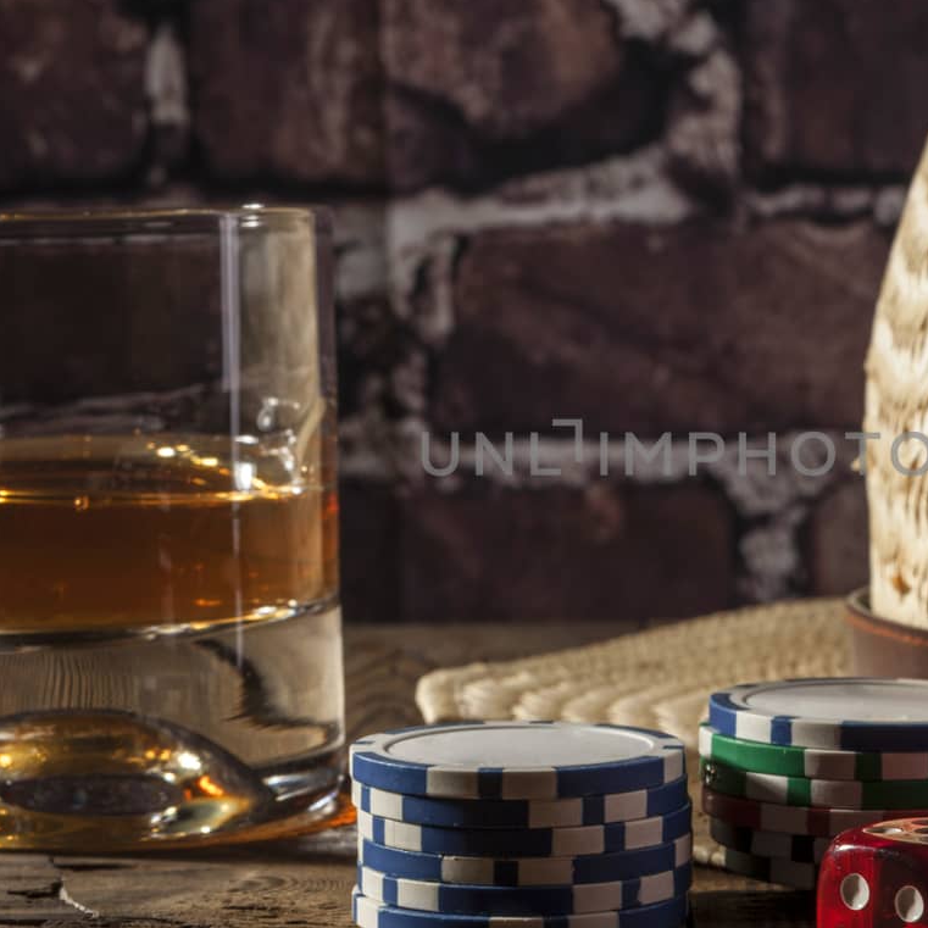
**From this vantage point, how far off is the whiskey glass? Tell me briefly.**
It's 46.7 centimetres away.

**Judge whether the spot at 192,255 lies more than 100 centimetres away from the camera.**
No.

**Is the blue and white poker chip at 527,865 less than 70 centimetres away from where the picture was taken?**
Yes.

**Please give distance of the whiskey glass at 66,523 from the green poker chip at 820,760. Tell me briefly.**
It's about 10.7 centimetres.

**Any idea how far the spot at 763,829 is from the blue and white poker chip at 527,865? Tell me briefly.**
Around 3.7 centimetres.

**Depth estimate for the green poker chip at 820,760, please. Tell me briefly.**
It's 44.3 centimetres away.

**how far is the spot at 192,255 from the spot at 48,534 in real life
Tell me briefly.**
Just about 4.3 centimetres.

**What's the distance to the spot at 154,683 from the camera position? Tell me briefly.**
It's roughly 47.1 centimetres from the lens.

